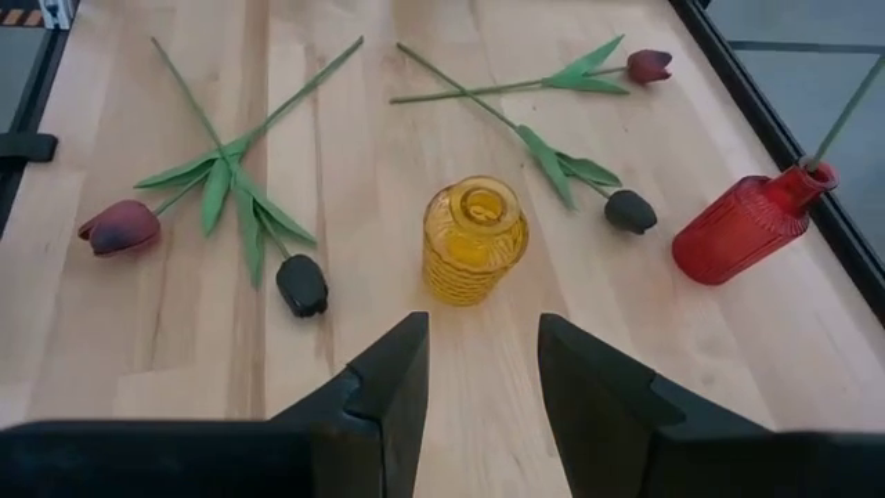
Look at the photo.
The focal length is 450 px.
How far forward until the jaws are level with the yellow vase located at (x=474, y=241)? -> approximately 0.17 m
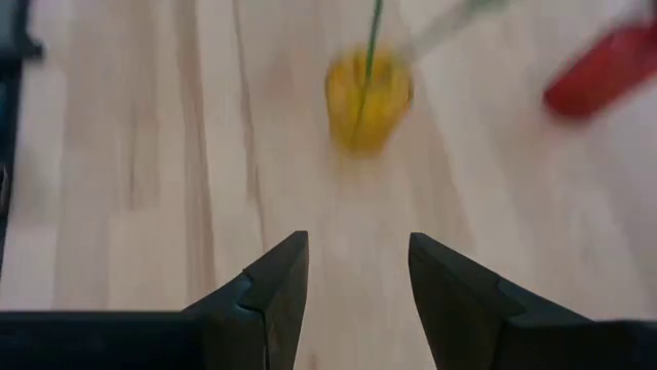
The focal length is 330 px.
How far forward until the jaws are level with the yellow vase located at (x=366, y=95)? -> approximately 0.16 m
